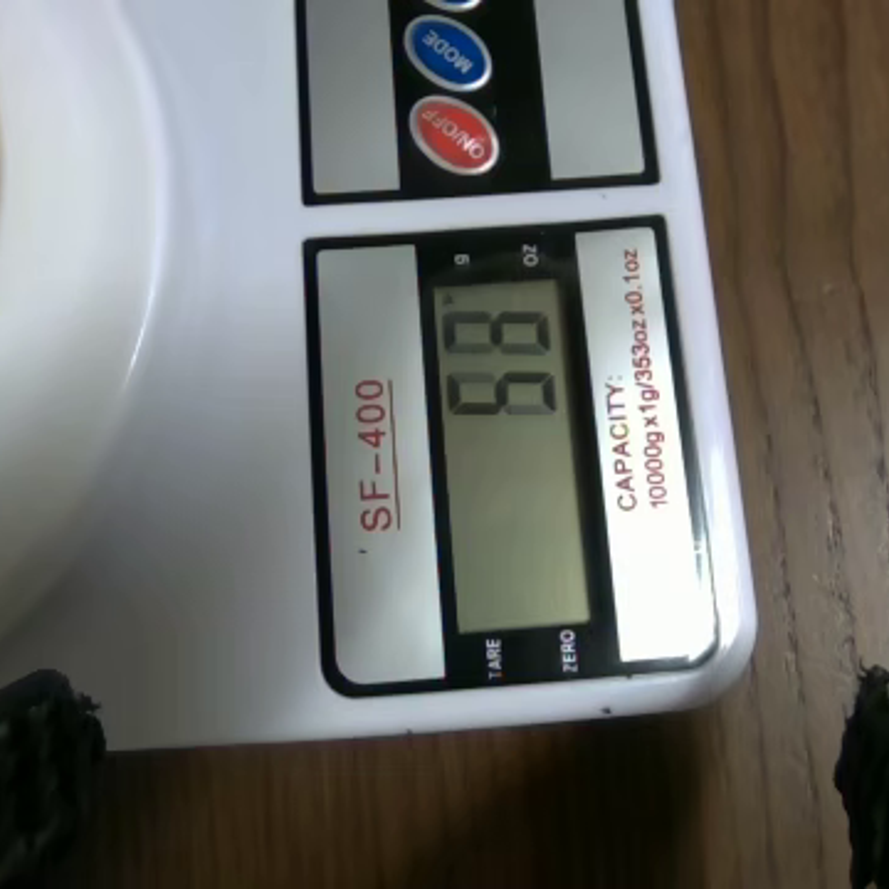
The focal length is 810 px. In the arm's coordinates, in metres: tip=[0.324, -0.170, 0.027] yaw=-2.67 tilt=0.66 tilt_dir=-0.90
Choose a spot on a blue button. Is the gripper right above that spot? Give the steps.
Blue button: pixel (448, 50)
Going straight down, the gripper lands at: (485, 711)
Error right in the image ~ -0.007 m
Error up in the image ~ 0.103 m
Image right, in the arm's axes = (cos(yaw), sin(yaw)) = (cos(-2.67), sin(-2.67)) = (-0.891, -0.454)
Image up, in the arm's axes = (-sin(yaw), cos(yaw)) = (0.454, -0.891)
Move = error right * image right + error up * image up = -0.007 * (-0.891, -0.454) + 0.103 * (0.454, -0.891) = (0.053, -0.089) m
New position = tip + move = (0.324, -0.170) + (0.053, -0.089) = (0.377, -0.259) m
Distance to move = sqrt(0.053**2 + (-0.089)**2) = 0.104 m
Lined up (within 0.02 m)? 0.104 >= 0.02, so no
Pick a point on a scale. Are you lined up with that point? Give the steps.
Scale: pixel (314, 418)
Going straight down, the gripper lands at: (485, 711)
Error right in the image ~ -0.025 m
Error up in the image ~ 0.041 m
Image right, in the arm's axes = (cos(yaw), sin(yaw)) = (cos(-2.67), sin(-2.67)) = (-0.891, -0.454)
Image up, in the arm's axes = (-sin(yaw), cos(yaw)) = (0.454, -0.891)
Move = error right * image right + error up * image up = -0.025 * (-0.891, -0.454) + 0.041 * (0.454, -0.891) = (0.041, -0.025) m
New position = tip + move = (0.324, -0.170) + (0.041, -0.025) = (0.365, -0.195) m
Distance to move = sqrt(0.041**2 + (-0.025)**2) = 0.048 m
Lined up (within 0.02 m)? 0.048 >= 0.02, so no
